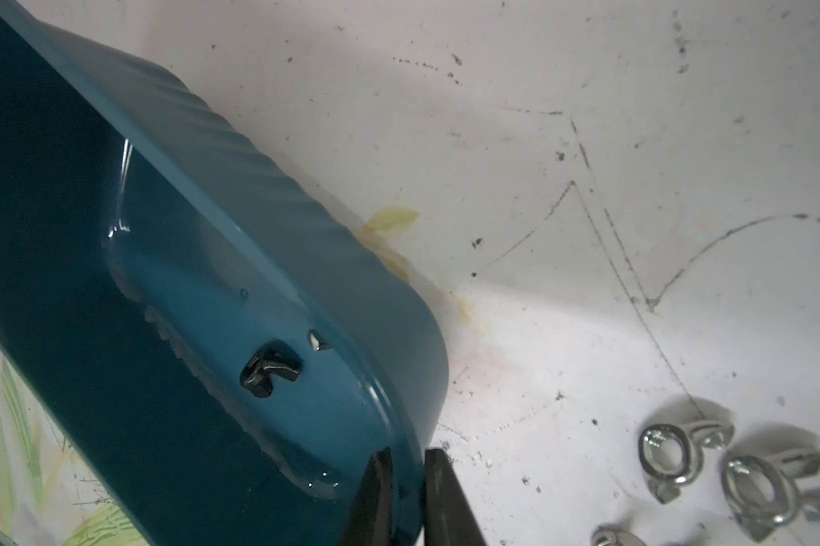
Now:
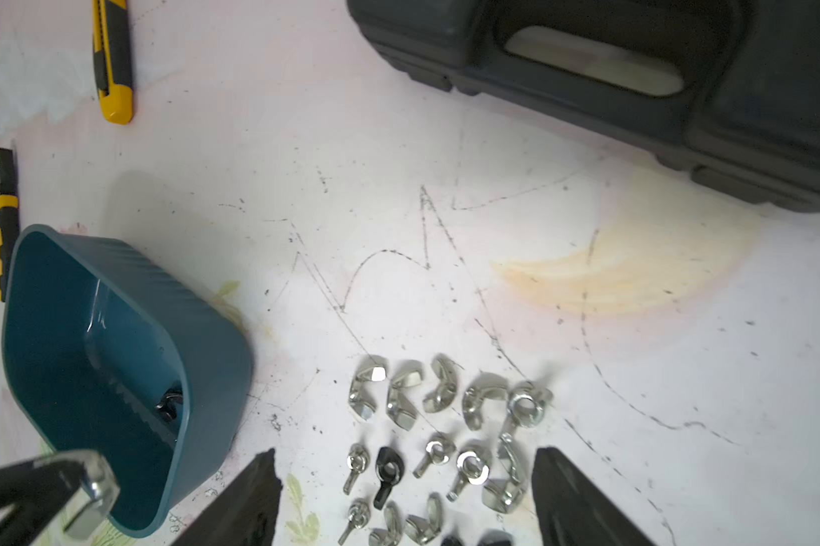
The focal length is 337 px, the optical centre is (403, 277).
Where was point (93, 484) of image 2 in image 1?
moved
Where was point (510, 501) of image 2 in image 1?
out of view
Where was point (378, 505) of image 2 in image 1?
out of view
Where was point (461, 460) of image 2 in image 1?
out of view
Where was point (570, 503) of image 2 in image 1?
on the gripper
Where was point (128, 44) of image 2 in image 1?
out of view
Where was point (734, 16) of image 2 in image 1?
out of view
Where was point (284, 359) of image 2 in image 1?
[488, 362]
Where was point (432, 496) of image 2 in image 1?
out of view
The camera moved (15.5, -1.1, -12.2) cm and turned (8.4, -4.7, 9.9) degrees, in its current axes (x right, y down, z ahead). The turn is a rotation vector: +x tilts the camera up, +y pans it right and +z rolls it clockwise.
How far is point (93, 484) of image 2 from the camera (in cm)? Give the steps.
Same point in image 1: it moved, so can't triangulate
Depth ~ 14.6 cm
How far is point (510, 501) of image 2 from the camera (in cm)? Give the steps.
Same point in image 1: out of view, so can't triangulate
Depth ~ 19.7 cm
